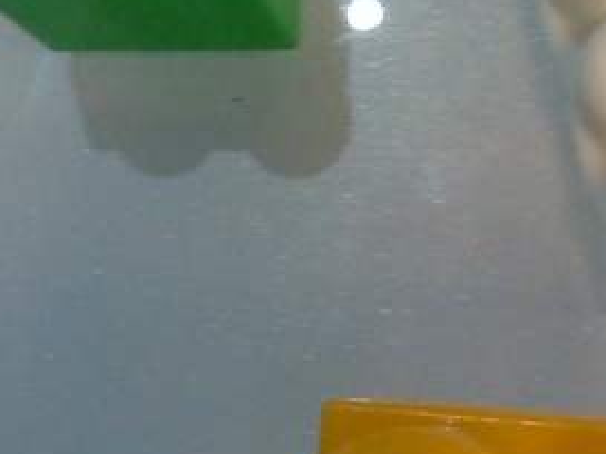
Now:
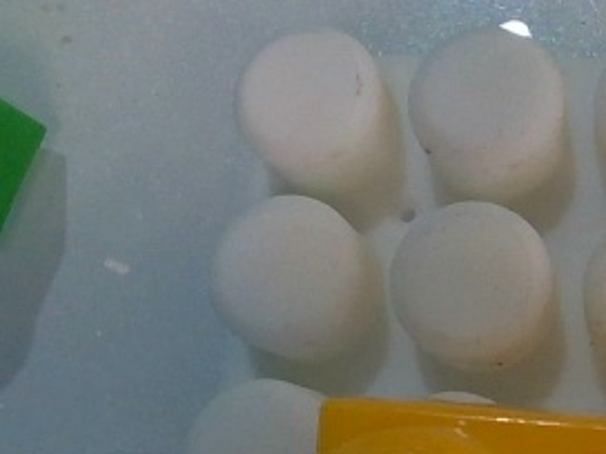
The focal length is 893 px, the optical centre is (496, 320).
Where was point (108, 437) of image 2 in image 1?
[452, 158]
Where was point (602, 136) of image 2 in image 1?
out of view
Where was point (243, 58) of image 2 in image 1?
out of view
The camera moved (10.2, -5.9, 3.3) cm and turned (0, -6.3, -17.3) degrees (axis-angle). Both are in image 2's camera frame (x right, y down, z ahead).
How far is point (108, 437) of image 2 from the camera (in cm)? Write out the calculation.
Match in image 1: (452, 158)
Lens distortion: small
Corrected for the turn = (452, 158) rotated by (0, 6.3, 17.3) degrees = (599, 166)
Shift in x = 599 − 108 = 491 px
Pixels from centre = 599 − 496 = 103 px
Depth = (focal length × move right − pixels from centre × move ahead) / shift = (893 × 10.2 − 103 × 3.3) / 491 = (9108.6 − 339.9) / 491 = 8768.7 / 491 = 17.9 cm
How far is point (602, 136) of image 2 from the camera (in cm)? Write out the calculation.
Match in image 1: out of view, so can't triangulate
Depth by eye ≈ 14.7 cm
